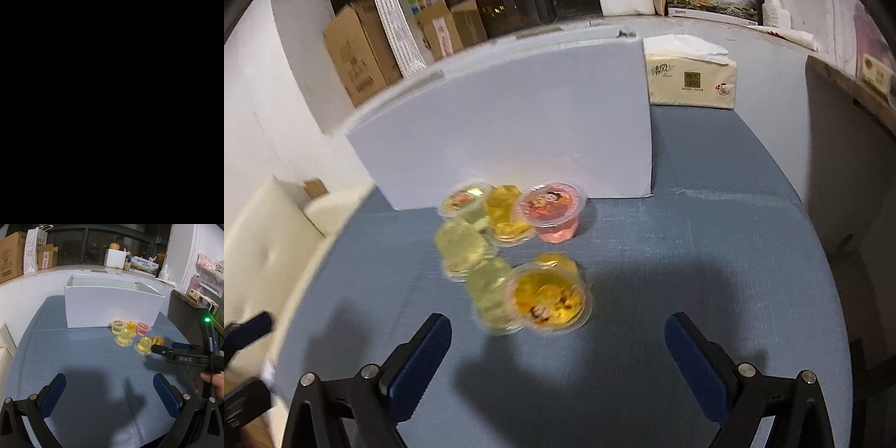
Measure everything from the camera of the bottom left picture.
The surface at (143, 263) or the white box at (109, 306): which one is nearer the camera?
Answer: The nearer one is the white box at (109, 306).
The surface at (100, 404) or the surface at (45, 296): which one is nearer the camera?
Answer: The nearer one is the surface at (100, 404).
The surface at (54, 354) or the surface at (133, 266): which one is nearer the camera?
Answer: The nearer one is the surface at (54, 354).
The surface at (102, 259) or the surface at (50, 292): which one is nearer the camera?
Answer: The nearer one is the surface at (50, 292).
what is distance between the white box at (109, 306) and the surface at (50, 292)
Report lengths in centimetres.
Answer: Roughly 41.1 centimeters in a straight line.
